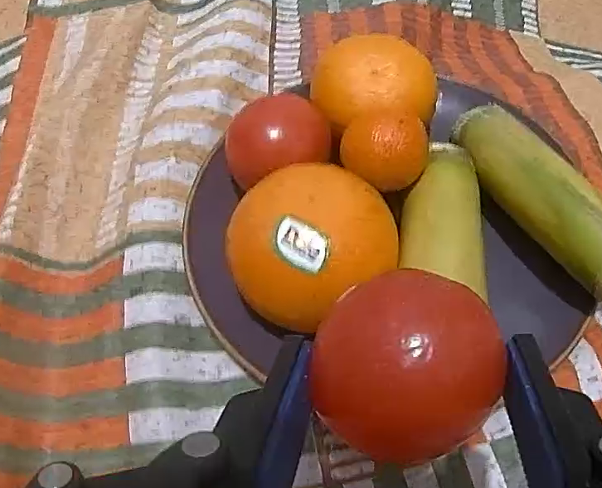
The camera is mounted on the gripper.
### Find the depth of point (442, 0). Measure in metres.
0.329 m

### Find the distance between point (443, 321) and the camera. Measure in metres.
0.101 m

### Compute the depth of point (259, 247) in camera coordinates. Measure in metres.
0.177 m

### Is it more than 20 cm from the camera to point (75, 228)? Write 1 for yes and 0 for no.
1

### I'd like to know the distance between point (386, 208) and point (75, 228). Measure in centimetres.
15.8 cm

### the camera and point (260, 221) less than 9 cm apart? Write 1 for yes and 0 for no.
0

